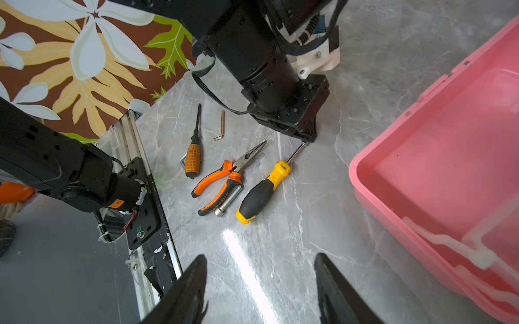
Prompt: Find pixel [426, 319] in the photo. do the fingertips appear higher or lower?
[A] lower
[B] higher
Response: B

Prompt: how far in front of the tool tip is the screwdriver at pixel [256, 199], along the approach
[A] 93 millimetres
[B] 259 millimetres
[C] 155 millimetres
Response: C

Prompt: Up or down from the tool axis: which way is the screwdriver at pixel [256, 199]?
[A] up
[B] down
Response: B

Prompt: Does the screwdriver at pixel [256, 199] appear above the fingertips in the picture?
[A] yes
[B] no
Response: A

